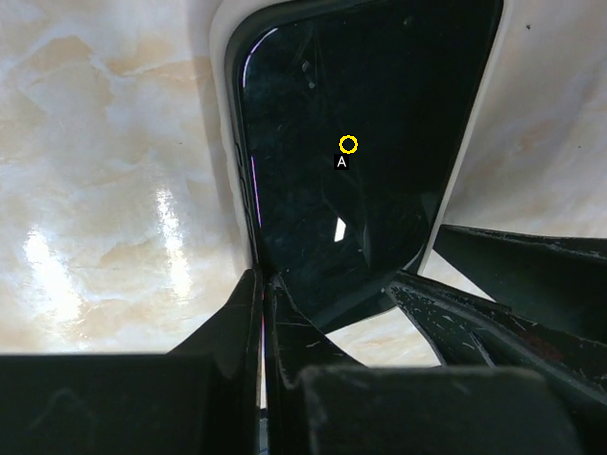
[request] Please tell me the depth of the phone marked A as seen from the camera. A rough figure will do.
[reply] ~0.12 meters
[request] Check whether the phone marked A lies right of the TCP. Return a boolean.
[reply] true
